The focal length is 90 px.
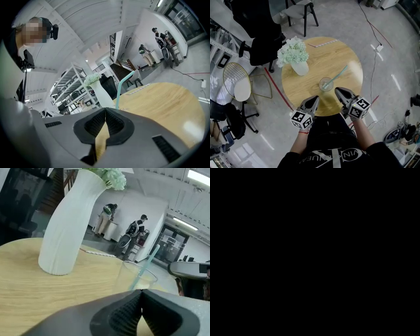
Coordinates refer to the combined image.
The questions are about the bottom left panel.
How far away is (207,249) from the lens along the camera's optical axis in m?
2.867

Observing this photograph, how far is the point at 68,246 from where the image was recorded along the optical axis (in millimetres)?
210

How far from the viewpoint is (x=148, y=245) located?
3.491 m

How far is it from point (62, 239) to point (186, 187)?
2.890 meters

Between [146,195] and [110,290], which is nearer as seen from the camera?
[110,290]

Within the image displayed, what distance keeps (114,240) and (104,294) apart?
3579 millimetres

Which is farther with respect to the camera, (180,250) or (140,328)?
(180,250)

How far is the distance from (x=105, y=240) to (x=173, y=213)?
10.919 ft

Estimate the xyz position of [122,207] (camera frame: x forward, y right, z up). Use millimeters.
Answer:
(3550, 638, 1873)

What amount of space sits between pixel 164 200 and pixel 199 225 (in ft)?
6.711

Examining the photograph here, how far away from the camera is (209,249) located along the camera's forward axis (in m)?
2.824

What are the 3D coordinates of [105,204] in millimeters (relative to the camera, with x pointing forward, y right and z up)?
(3956, -79, 2174)

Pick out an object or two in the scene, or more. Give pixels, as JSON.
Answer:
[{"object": "cup", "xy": [134, 274]}]

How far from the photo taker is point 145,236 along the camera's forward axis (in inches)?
120.65

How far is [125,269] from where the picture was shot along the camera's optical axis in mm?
161

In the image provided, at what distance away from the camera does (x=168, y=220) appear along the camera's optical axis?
3.939 m

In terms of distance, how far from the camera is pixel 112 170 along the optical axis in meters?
0.154

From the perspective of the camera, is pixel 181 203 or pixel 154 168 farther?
pixel 181 203
